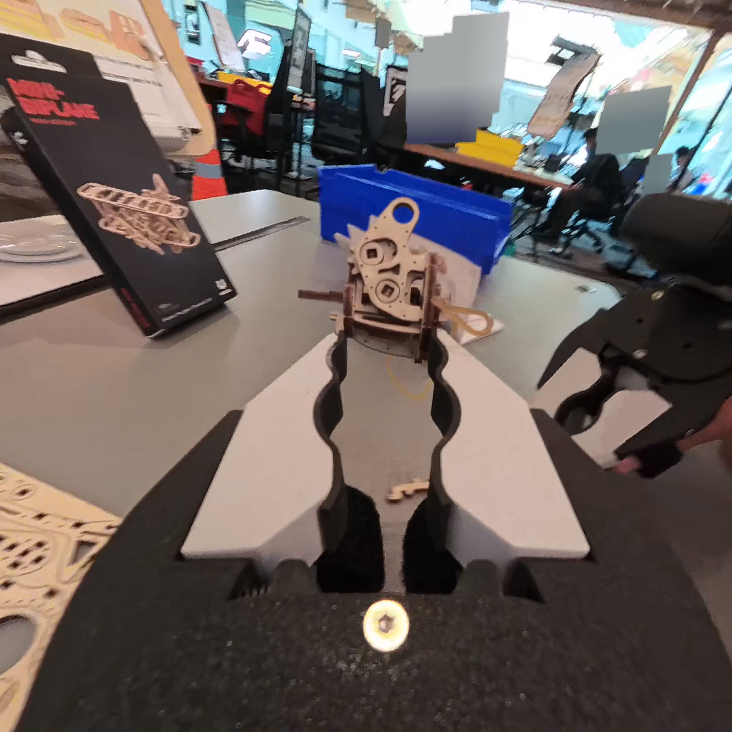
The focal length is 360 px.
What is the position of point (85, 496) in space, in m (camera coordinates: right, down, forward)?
(-0.140, 0.066, 0.195)

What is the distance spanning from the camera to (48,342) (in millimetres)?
291

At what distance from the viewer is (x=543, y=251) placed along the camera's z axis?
11.682ft

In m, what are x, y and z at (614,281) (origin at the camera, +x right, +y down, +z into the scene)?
(2.251, -0.758, 3.101)

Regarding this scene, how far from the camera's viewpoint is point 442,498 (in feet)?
0.23

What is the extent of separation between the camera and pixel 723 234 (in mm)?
136

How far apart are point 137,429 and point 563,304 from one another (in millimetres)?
560

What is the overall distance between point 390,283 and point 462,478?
82 millimetres

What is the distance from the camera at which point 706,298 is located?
0.636ft

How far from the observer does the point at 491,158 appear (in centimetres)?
163.3

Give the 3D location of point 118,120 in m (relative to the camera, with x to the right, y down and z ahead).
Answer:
(-0.188, -0.190, 0.301)

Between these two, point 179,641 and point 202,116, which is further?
point 202,116

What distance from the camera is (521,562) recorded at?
0.196ft

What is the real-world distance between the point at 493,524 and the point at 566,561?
0.01 metres

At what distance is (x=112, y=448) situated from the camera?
0.22 m

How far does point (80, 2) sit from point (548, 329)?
0.56 metres

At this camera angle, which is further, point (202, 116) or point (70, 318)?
point (202, 116)

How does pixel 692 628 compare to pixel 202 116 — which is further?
pixel 202 116

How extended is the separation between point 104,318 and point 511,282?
0.55 meters

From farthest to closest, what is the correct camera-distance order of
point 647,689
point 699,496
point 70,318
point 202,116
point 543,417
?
point 202,116 > point 70,318 > point 699,496 > point 543,417 > point 647,689

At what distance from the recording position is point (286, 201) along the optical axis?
778 mm

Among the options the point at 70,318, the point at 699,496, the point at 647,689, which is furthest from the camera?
the point at 70,318
